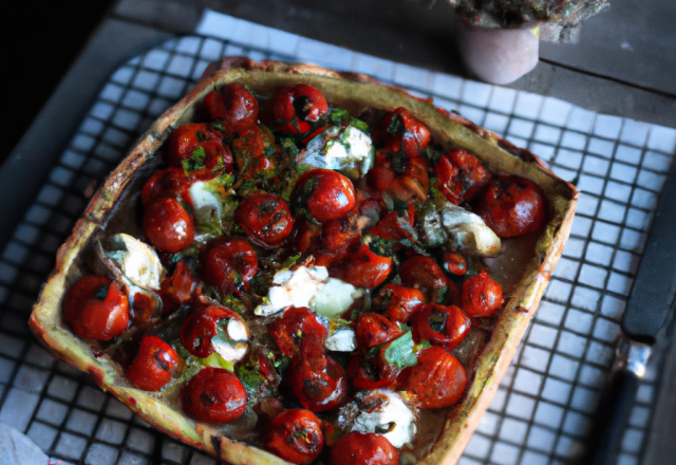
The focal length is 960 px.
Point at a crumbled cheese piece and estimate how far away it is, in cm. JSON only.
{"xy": [379, 416], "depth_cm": 38.2}
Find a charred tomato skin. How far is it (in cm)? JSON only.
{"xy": [434, 378], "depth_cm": 38.7}
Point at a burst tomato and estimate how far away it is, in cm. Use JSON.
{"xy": [512, 207], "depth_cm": 41.9}
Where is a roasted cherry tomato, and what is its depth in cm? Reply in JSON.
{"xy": [317, 377], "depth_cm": 38.6}
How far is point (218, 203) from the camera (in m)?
0.420
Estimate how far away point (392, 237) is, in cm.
42.0
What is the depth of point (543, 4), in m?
0.439
